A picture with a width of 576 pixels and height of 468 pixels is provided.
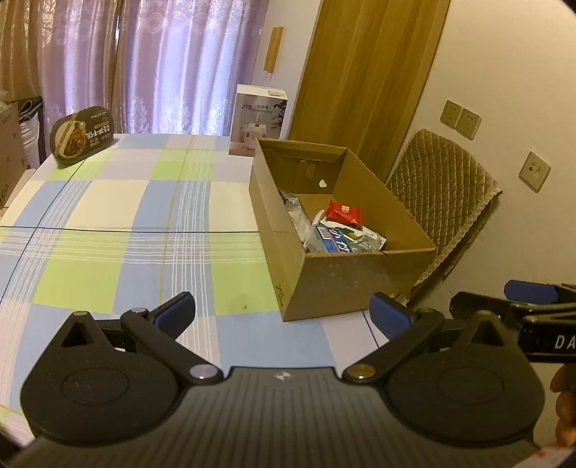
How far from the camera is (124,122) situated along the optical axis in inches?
51.36

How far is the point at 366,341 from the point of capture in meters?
0.35

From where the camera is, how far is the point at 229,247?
17.74 inches

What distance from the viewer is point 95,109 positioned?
543 millimetres

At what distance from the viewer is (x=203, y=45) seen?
1206mm

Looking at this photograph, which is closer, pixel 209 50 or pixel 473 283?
pixel 473 283

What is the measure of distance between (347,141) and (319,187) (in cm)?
41.4

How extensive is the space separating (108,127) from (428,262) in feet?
2.69

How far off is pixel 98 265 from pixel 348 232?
419mm

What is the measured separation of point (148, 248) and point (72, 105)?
1479 mm

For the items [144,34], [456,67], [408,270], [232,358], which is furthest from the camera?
[144,34]

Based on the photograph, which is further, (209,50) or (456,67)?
(209,50)

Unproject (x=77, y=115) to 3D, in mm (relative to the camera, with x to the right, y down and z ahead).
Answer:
(-529, -295, 493)

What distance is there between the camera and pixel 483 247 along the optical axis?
0.68 meters

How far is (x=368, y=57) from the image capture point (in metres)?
0.73

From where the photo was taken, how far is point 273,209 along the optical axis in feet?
1.28

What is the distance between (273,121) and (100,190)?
0.46m

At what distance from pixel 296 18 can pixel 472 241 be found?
99.6cm

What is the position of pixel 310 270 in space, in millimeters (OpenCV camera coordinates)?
(30, 44, 294)

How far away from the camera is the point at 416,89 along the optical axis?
85.0 cm

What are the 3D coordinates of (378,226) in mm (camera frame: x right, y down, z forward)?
(179, -6, 483)

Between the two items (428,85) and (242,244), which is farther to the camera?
(428,85)

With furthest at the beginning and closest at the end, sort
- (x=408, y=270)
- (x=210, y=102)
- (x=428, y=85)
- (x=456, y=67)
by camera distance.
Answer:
(x=210, y=102)
(x=428, y=85)
(x=456, y=67)
(x=408, y=270)
